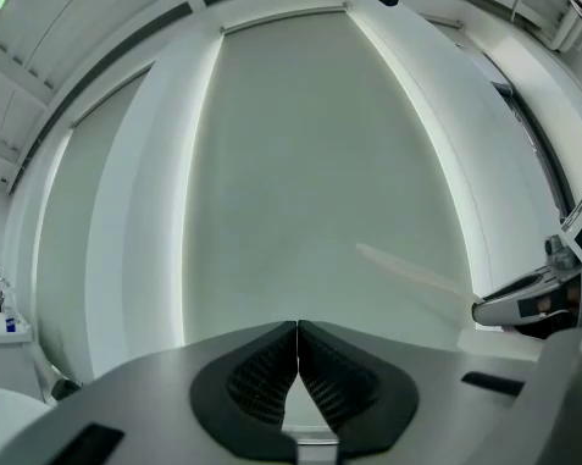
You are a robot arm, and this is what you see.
Q: Estimate the distance from the camera to the spot at <245, 277>. Measure in millimetres. Leave out the unit.
A: 474
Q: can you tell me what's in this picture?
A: a wide view from a gripper with ridged fingers, facing tall windows with pale blinds pulled down and light glowing around their edges, with part of some equipment off to the right.
Q: Camera distance of the spot at <433, 172>? Measure in millimetres. Leave out the unit.
A: 428
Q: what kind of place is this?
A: an indoor room
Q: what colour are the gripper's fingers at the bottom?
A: the gripper's fingers are black.
Q: I'm trying to figure out if the spot at <333, 132> or the spot at <432, 305> is closer to the camera. Which?
A: spot at <432, 305>
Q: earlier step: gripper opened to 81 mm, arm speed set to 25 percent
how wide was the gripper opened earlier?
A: 81 mm
Q: Which one is more in the foreground, the spot at <167, 189> or the spot located at <408, 275>?
A: spot located at <408, 275>
